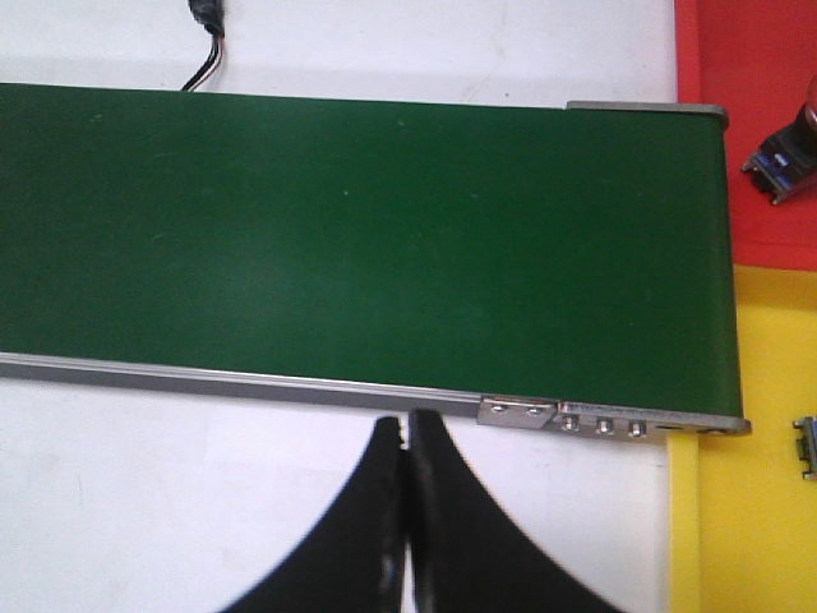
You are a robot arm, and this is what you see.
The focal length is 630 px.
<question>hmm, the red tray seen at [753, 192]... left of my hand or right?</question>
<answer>right</answer>
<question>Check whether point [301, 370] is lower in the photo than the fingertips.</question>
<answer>No.</answer>
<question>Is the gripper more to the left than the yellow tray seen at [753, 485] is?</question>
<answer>Yes.</answer>
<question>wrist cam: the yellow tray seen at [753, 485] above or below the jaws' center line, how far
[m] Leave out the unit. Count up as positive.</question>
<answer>-0.133</answer>
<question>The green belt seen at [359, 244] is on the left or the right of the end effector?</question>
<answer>left</answer>
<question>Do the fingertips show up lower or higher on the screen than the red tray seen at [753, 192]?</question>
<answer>Lower.</answer>
